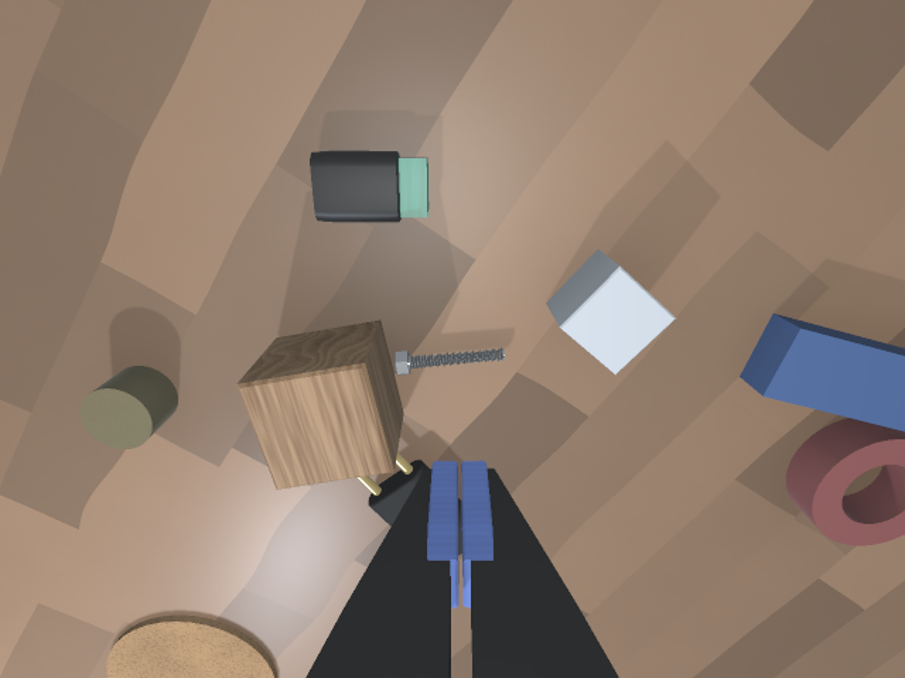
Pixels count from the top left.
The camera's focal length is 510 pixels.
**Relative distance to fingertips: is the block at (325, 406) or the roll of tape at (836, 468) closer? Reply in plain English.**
That's the block.

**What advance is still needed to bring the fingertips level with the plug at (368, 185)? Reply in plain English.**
It's 0.087 m.

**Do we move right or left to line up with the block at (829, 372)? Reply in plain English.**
Going by the photo, right.

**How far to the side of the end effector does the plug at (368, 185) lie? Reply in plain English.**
Approximately 0.032 m to the left.

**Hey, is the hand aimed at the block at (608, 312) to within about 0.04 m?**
No.

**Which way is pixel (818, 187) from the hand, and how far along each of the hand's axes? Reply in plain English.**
0.135 m to the right, 0.059 m up and 0.101 m forward, gripper frame.

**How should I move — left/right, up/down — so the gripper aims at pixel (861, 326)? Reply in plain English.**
Shift it 0.169 m to the right and 0.002 m up.

